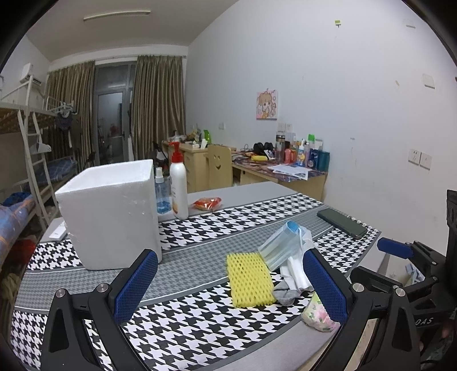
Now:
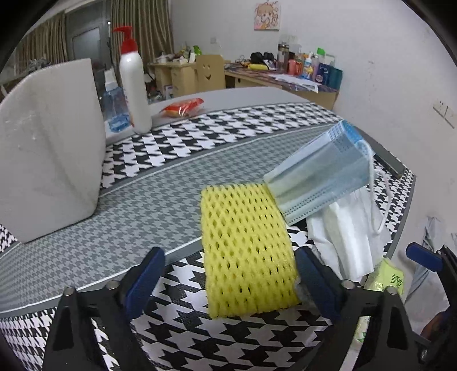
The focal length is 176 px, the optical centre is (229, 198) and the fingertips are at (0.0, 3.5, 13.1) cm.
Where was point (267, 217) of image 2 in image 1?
[259, 266]
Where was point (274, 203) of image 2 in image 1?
[263, 260]
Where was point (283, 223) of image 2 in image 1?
[267, 270]
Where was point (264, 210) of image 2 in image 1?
[258, 264]
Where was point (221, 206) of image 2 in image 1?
[237, 262]
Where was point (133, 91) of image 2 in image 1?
[180, 190]
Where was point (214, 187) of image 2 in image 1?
[233, 254]
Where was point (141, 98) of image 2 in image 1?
[184, 195]
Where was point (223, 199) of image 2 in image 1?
[238, 259]
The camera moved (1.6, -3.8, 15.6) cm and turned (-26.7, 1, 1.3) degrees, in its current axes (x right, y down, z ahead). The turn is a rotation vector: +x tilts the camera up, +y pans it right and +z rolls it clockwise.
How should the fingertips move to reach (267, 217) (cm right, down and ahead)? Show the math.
Match in image 1: (259, 266)
Lens distortion: too large to triangulate
Depth ≈ 13.6 cm
Right of the camera = (x - centre x) · depth / focal length = (267 - 229) · 13.6 / 176 = 2.9 cm
Down from the camera = (y - centre y) · depth / focal length = (217 - 198) · 13.6 / 176 = 1.5 cm
Offset = (right, down, depth) - fingertips = (2.9, 1.5, 13.6) - (0.0, 3.5, 13.1) = (2.9, -2.0, 0.5) cm
Between the fingers? no
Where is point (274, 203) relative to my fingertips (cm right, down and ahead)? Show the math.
Match in image 1: (263, 260)
Lens distortion: too large to triangulate
Depth ≈ 14.7 cm
Right of the camera = (x - centre x) · depth / focal length = (274 - 229) · 14.7 / 176 = 3.8 cm
Down from the camera = (y - centre y) · depth / focal length = (203 - 198) · 14.7 / 176 = 0.4 cm
Offset = (right, down, depth) - fingertips = (3.8, 0.4, 14.7) - (0.0, 3.5, 13.1) = (3.8, -3.1, 1.6) cm
Between the fingers? no
